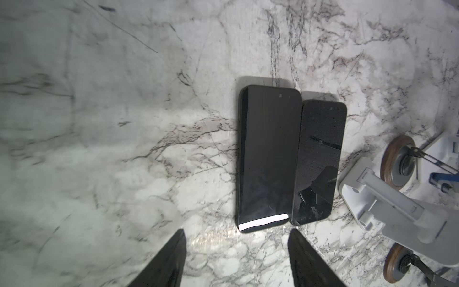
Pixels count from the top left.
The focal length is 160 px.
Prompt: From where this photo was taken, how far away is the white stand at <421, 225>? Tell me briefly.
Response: From where the picture was taken, the white stand at <421, 225> is about 18.3 centimeters away.

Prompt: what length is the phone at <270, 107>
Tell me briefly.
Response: The span of the phone at <270, 107> along its longest direction is 14.4 centimeters.

